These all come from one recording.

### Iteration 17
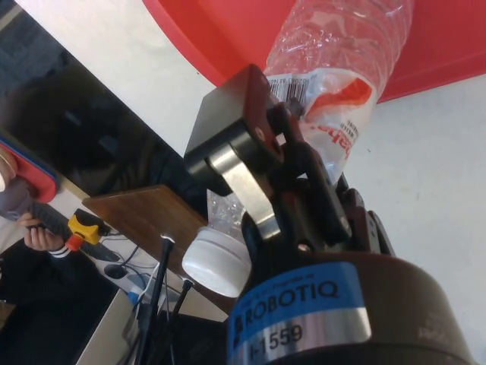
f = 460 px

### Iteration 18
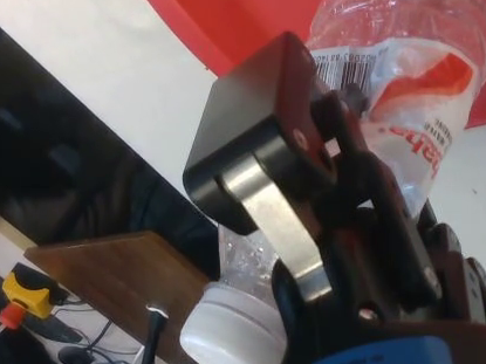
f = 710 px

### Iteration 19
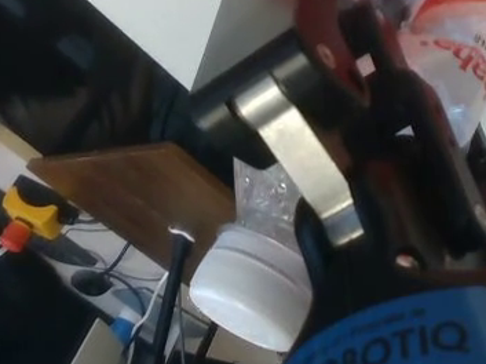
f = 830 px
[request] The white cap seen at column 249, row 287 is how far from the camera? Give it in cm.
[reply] 21.6 centimeters
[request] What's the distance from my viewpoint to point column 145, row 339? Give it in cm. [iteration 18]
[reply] 122.2 centimeters
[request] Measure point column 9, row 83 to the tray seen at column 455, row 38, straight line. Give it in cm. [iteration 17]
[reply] 181.3 centimeters
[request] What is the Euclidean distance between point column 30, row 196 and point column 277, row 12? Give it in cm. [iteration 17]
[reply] 102.2 centimeters
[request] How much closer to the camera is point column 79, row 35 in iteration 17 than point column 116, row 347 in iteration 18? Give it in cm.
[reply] 87.5 centimeters
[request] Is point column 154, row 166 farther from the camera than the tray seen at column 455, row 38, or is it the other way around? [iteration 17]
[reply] point column 154, row 166
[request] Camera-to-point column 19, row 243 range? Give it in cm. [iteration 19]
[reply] 131.5 centimeters
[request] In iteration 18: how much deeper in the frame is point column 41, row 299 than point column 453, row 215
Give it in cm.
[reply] 71.7 centimeters
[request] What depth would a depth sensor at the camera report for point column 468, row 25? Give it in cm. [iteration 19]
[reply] 22.9 centimeters
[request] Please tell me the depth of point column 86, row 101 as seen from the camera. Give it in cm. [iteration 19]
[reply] 181.2 centimeters
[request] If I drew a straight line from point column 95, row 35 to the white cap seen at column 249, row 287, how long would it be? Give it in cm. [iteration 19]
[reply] 166.7 centimeters
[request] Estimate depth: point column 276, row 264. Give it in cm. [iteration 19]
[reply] 21.7 centimeters
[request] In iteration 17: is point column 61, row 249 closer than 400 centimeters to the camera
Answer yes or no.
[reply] yes
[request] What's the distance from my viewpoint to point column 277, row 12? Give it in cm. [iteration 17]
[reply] 38.2 centimeters
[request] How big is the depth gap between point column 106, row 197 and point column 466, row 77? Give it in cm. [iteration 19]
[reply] 89.2 centimeters
